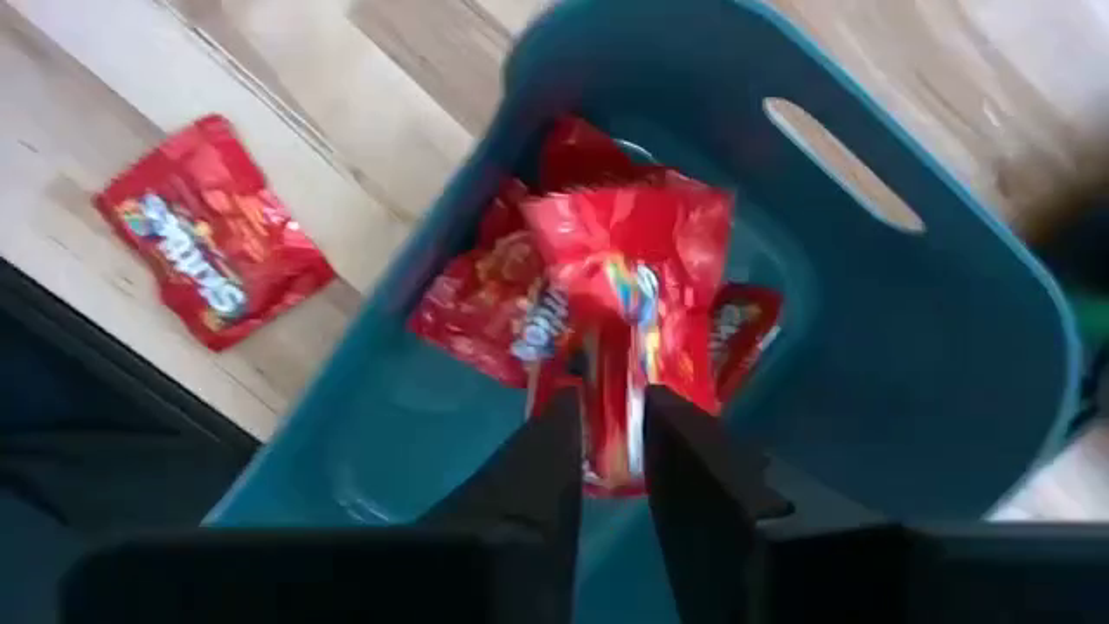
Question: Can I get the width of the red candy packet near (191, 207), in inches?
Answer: 3.3 in.

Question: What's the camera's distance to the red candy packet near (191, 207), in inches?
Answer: 9.4 in.

